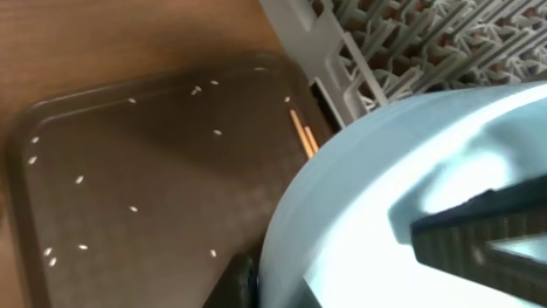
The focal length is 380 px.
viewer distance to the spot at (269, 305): 7.5 cm
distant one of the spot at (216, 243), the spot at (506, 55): the spot at (506, 55)
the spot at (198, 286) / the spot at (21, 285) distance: 14.3 cm
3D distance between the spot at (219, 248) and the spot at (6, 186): 19.3 cm
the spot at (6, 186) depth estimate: 32.2 cm
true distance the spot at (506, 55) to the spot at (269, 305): 52.9 cm
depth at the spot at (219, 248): 34.9 cm
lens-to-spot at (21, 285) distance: 30.6 cm
